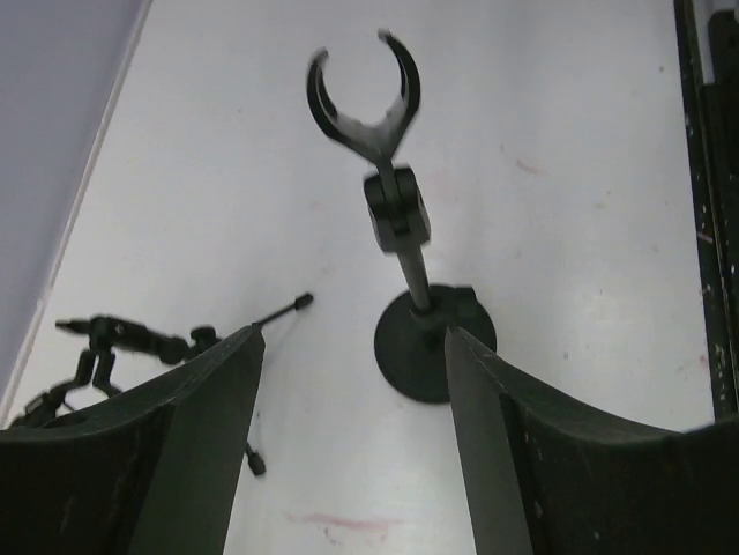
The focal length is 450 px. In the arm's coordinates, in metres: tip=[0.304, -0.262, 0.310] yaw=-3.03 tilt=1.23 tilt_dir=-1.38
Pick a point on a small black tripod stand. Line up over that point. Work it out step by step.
Small black tripod stand: pixel (407, 370)
Going straight down, the gripper lands at: (438, 409)
Offset right in the image ≈ -0.025 m
Offset up in the image ≈ 0.034 m
Image right, in the arm's axes = (cos(yaw), sin(yaw)) = (cos(-3.03), sin(-3.03)) = (-0.994, -0.111)
Image up, in the arm's axes = (-sin(yaw), cos(yaw)) = (0.111, -0.994)
Move = offset right · image right + offset up · image up = -0.025 · (-0.994, -0.111) + 0.034 · (0.111, -0.994) = (0.029, -0.031) m
Target = tip + move = (0.304, -0.262) + (0.029, -0.031) = (0.333, -0.293) m
Length of the move = √(0.029² + (-0.031)²) = 0.042 m
Already lined up (within 0.02 m)? 0.042 ≥ 0.02, so no
